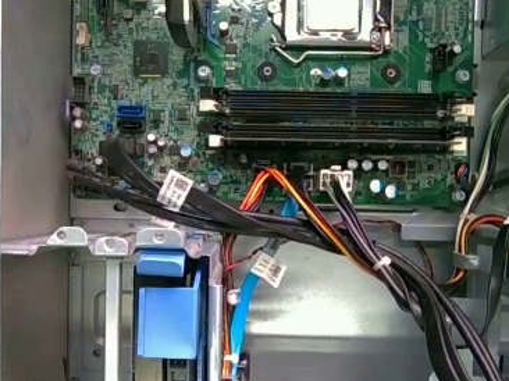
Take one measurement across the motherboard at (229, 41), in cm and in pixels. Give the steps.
Real span ≈ 24.4 cm
Opposite edges: (74, 37), (473, 48)
Apparent span = √((473 − 74)² + (48 − 37)²) = 399 px
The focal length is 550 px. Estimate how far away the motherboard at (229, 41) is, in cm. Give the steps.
Distance from the camera = focal length × real span ÷ apparent span = 550 × 24.4 ÷ 399 = 33.6 cm
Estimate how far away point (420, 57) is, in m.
0.33
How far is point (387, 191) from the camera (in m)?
0.33
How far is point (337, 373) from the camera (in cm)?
36.1
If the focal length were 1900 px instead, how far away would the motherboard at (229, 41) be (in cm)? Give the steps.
Distance from the camera = focal length × real span ÷ apparent span = 1900 × 24.4 ÷ 399 = 116.2 cm
